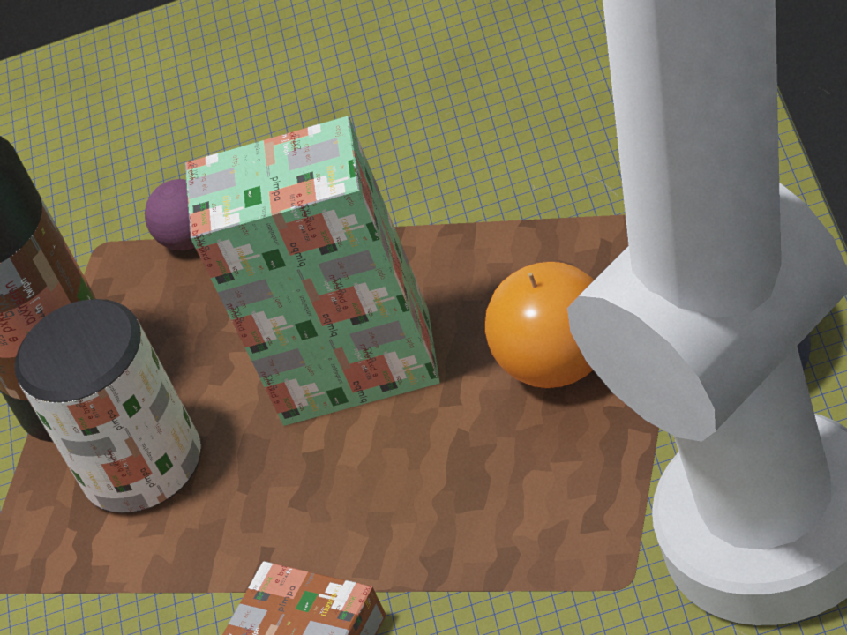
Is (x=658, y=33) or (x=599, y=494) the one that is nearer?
(x=658, y=33)

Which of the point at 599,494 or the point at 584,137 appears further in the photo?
the point at 584,137

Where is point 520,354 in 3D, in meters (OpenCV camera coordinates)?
(0.054, 0.021, 1.442)

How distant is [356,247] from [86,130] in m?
0.384

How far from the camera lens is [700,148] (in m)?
1.086

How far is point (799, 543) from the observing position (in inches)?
52.01

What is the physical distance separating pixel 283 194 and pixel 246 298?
69mm

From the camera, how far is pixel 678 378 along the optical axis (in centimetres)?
119.9

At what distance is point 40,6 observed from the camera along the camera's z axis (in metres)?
2.930

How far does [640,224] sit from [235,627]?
37.1 centimetres

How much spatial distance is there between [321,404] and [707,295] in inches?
15.17

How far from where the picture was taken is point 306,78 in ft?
5.635

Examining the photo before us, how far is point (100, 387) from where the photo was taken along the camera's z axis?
4.680 ft

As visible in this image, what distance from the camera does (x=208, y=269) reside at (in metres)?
1.420

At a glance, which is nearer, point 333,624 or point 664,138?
point 664,138

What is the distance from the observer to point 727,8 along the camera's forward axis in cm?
101.9

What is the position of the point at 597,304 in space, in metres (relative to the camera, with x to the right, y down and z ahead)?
(0.080, -0.006, 1.207)
